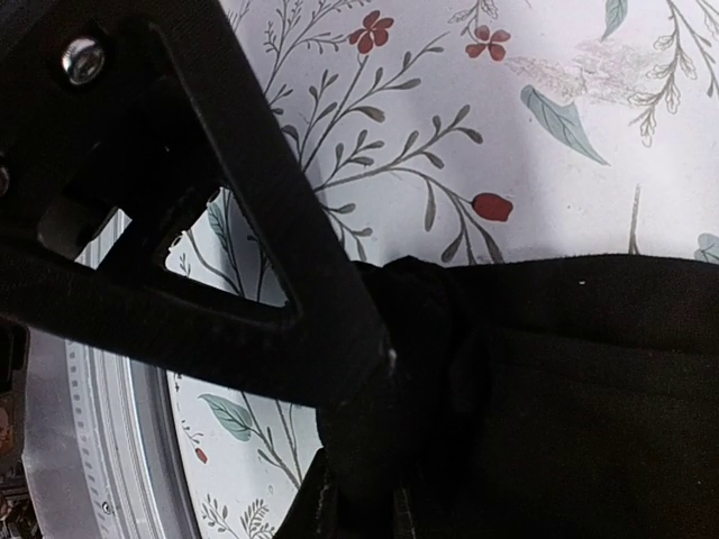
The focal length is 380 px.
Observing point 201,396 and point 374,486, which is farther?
point 201,396

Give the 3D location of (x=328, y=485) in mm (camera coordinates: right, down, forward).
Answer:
(-7, 47, 73)

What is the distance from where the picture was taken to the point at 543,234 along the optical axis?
3.55 inches

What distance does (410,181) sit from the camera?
4.36 inches

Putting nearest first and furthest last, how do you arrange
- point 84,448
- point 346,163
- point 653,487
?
point 653,487 < point 346,163 < point 84,448

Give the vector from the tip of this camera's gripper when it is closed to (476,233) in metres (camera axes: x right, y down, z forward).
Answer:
(0.030, -0.061, 0.006)

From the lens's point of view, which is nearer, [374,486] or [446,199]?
[374,486]

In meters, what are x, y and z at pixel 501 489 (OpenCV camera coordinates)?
(0.037, 0.059, 0.086)

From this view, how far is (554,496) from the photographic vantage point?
7.8 cm

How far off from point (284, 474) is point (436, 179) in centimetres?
11.4

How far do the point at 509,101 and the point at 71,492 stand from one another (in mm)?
440

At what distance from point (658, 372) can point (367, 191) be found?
0.097 m

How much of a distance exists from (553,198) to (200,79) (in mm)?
85

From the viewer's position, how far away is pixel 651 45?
75 millimetres

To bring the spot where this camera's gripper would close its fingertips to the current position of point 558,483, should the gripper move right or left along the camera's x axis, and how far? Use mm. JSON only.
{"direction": "right", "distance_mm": 49}

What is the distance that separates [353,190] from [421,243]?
3.0 centimetres

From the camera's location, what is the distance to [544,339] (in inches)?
3.43

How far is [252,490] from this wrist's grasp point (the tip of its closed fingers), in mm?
70

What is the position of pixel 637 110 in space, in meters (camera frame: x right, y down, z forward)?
(0.074, -0.042, 0.078)

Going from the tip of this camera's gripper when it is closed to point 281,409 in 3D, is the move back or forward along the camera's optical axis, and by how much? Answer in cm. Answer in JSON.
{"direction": "forward", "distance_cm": 3.3}

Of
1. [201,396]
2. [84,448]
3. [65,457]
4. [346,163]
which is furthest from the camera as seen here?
[65,457]

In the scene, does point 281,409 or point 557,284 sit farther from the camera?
point 281,409

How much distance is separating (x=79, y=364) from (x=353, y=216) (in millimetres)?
252

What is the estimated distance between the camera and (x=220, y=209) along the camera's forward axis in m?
0.154

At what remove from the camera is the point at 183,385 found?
0.515 ft

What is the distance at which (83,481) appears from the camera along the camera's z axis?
0.226m

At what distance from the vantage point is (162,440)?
0.603ft
